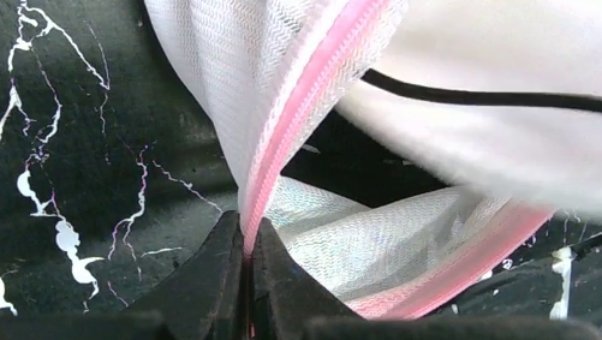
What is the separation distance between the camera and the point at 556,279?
30.9cm

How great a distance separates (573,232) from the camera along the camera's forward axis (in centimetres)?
30.3

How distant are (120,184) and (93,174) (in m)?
0.011

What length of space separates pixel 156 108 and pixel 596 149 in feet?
0.482

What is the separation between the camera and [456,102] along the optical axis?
16.4 centimetres

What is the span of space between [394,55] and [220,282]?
0.329 feet

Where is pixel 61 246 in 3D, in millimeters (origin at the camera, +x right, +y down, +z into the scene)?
(-93, 30, 196)

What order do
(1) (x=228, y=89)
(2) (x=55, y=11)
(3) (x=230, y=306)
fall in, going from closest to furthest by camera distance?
1. (3) (x=230, y=306)
2. (1) (x=228, y=89)
3. (2) (x=55, y=11)

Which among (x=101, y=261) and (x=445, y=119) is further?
(x=101, y=261)

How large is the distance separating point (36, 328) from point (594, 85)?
0.163m

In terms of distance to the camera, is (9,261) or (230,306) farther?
(9,261)

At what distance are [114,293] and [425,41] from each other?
154 mm

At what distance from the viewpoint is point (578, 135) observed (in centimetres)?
15.8

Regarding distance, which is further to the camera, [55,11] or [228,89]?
[55,11]

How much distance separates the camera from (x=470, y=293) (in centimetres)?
28.7

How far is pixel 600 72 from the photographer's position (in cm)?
15.5

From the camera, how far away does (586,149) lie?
0.158 meters

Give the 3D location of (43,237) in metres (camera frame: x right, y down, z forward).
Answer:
(-0.099, 0.026, 0.192)

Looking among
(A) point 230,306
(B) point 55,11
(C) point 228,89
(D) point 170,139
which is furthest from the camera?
(D) point 170,139

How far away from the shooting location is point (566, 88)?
158 mm

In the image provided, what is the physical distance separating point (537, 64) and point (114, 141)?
0.146 metres

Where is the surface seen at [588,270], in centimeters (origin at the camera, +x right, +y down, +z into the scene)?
(16.7, 5.9, 31.7)

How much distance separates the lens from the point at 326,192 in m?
0.199
